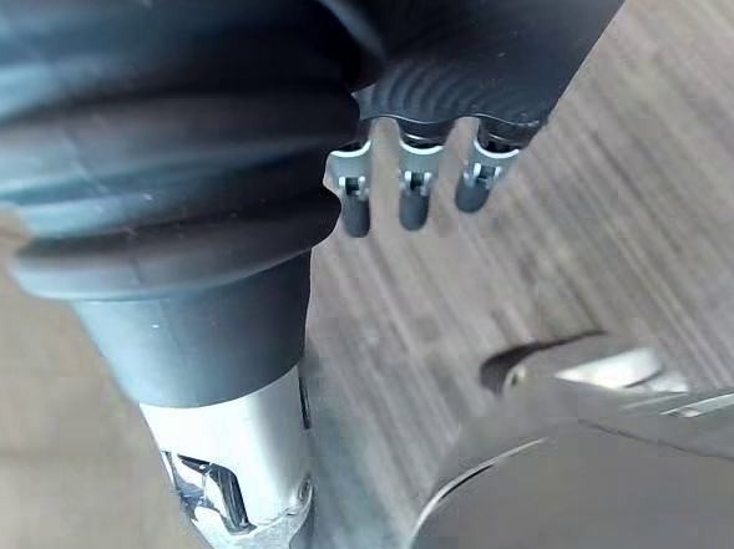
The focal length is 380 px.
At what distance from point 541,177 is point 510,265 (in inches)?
5.49

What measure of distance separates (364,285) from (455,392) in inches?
8.67

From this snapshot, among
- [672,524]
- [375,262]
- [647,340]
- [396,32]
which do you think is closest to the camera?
[396,32]

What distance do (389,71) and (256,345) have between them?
0.057 meters

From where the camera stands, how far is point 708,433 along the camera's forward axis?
0.142 meters

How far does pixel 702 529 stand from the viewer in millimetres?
105

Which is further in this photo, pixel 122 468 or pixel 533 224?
pixel 533 224

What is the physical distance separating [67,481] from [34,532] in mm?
41

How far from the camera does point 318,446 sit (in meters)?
0.602

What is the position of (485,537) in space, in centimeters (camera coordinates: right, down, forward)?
(3.6, 8.0, 11.0)

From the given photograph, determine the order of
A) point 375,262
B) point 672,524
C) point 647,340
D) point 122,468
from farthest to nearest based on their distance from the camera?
point 375,262, point 647,340, point 122,468, point 672,524

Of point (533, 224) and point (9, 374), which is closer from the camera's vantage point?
point (9, 374)

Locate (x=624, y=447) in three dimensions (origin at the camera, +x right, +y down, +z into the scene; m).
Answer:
(0.089, 0.060, 0.126)

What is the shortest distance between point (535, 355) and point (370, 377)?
0.813ft

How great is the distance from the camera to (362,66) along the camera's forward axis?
63mm

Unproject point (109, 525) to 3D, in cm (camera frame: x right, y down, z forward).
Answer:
(-21.0, 20.5, 29.4)

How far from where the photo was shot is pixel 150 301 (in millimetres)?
59

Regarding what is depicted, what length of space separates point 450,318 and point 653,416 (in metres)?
0.435

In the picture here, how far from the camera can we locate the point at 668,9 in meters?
0.548

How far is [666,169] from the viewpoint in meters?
0.516

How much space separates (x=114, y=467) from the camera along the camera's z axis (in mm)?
326

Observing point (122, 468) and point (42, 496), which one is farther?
point (122, 468)

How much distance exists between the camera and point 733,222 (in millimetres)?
480
